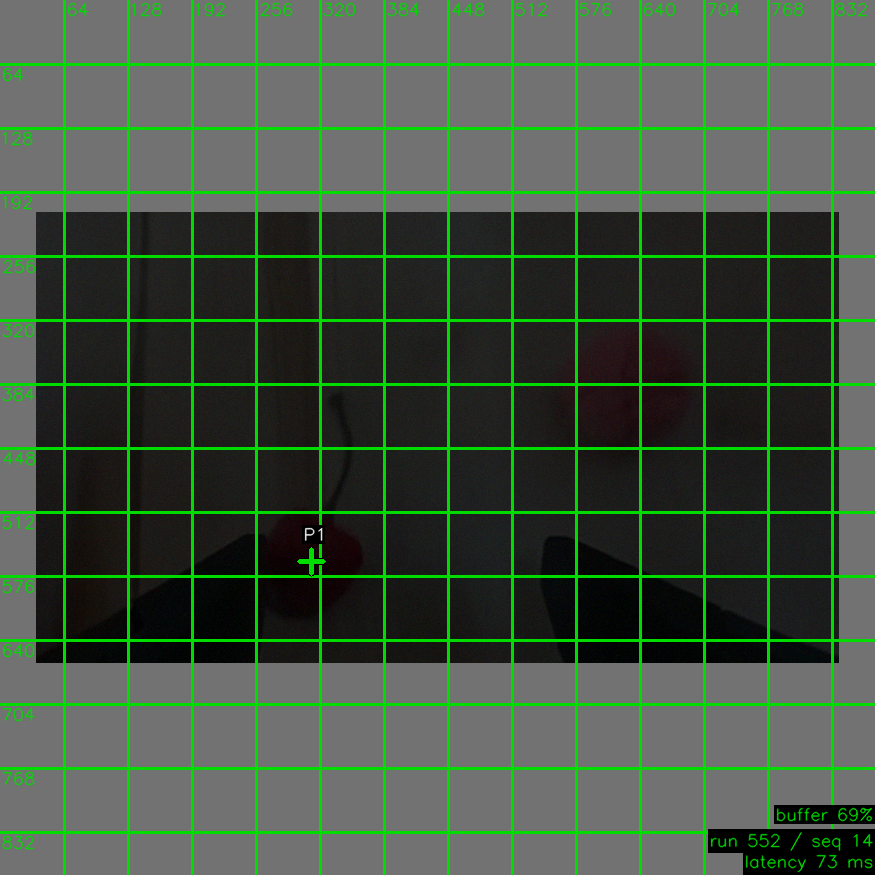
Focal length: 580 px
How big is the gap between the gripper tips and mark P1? Mark P1 lies roughly 22 millimetres from the fingertips.
